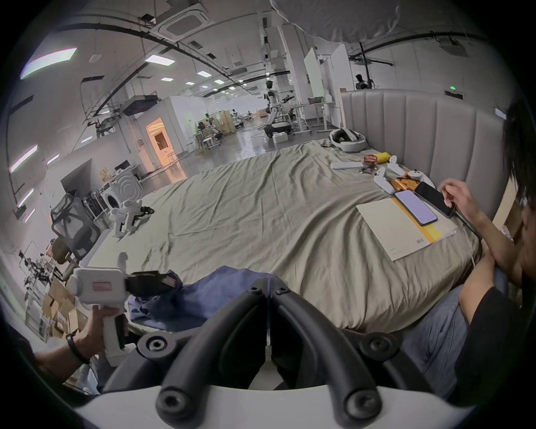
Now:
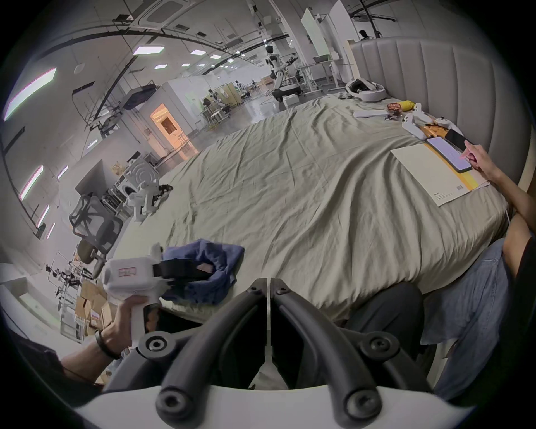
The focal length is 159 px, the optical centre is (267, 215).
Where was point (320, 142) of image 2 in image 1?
[294, 192]
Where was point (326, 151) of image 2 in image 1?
[297, 203]
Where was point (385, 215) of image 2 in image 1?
[338, 270]
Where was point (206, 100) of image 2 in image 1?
[201, 123]
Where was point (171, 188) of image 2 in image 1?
[152, 211]
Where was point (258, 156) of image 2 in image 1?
[236, 197]
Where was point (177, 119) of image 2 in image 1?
[170, 137]
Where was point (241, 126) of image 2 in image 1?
[229, 158]
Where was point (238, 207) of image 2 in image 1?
[211, 246]
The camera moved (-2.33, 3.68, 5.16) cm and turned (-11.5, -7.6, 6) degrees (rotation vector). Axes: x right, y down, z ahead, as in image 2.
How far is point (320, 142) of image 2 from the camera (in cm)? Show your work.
In image 1: (294, 192)
Lens distortion: too large to triangulate
Depth ≈ 48.1 cm
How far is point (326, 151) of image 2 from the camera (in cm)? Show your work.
In image 1: (297, 203)
Lens distortion: too large to triangulate
Depth ≈ 43.5 cm
